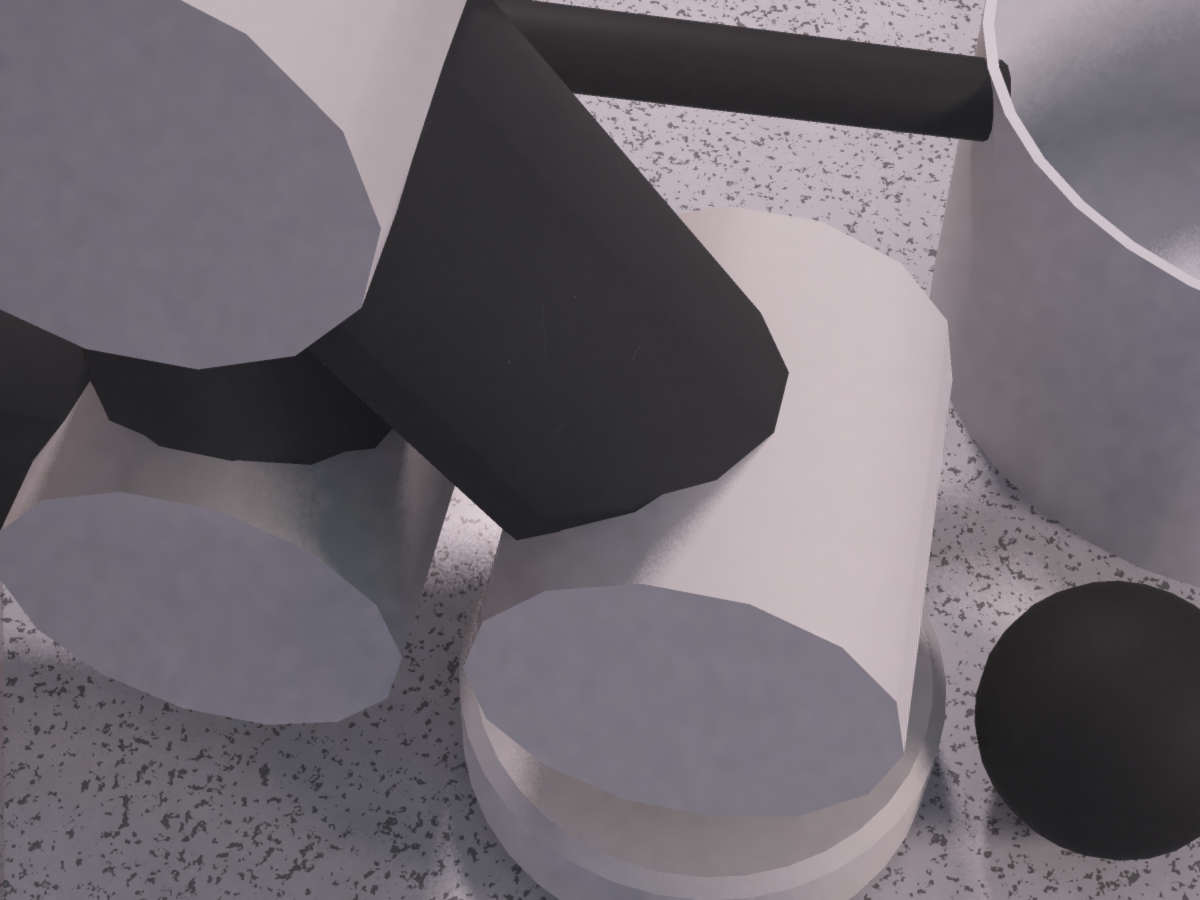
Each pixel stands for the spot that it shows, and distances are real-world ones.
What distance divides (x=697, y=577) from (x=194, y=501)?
10.8 cm

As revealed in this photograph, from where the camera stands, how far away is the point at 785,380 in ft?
1.362

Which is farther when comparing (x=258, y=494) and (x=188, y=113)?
(x=258, y=494)

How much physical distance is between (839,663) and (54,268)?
16.7 centimetres

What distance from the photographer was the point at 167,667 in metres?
0.473

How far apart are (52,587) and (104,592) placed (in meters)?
0.013

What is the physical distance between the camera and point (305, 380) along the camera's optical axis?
40.2 centimetres

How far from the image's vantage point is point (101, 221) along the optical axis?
33.0 centimetres

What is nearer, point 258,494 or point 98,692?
point 258,494

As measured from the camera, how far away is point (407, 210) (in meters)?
0.348

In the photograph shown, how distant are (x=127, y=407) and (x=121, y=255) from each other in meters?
0.087

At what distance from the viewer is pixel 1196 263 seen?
630 mm

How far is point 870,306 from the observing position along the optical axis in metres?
0.437

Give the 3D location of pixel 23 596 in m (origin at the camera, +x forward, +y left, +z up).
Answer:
(0.460, 0.133, -0.034)

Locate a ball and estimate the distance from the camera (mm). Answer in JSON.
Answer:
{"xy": [1098, 720], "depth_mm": 465}

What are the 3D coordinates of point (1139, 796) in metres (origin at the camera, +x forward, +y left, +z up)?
(0.466, -0.127, -0.081)

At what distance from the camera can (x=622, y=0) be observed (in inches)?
27.75
